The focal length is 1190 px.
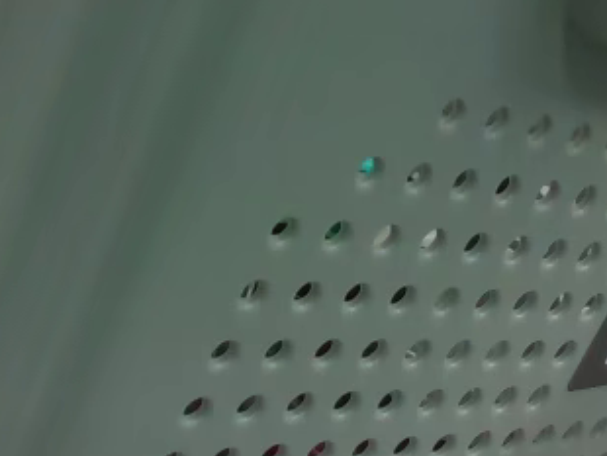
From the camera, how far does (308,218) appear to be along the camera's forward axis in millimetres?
160

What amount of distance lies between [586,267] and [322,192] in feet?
0.232

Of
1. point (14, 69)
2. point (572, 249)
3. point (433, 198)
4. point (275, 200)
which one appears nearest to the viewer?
point (14, 69)

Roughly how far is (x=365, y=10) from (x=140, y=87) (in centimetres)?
2.9

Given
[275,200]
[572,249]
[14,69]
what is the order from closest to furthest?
1. [14,69]
2. [275,200]
3. [572,249]

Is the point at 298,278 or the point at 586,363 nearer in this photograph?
the point at 298,278

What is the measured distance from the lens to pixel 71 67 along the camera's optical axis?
0.429 feet

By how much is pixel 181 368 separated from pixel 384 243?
3.5 centimetres

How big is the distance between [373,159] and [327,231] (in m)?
0.012

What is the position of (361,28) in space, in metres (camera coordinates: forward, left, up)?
(0.145, -0.007, 0.024)

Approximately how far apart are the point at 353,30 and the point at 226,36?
0.71 inches

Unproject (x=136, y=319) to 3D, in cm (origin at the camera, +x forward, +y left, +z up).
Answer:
(15.1, 2.1, -1.2)

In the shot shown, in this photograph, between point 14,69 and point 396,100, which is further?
point 396,100

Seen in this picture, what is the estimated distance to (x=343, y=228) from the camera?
0.165 meters

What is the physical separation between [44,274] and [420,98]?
5.5cm

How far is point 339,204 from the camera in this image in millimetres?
162

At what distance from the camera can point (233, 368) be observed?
168mm

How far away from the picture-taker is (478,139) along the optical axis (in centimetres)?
17.3

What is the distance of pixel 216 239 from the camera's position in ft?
0.497

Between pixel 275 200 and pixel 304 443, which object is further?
pixel 304 443

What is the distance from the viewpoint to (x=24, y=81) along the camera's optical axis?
13.2 cm

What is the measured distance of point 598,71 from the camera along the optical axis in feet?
0.578

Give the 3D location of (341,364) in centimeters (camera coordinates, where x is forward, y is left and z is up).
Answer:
(18.4, -0.6, -2.1)
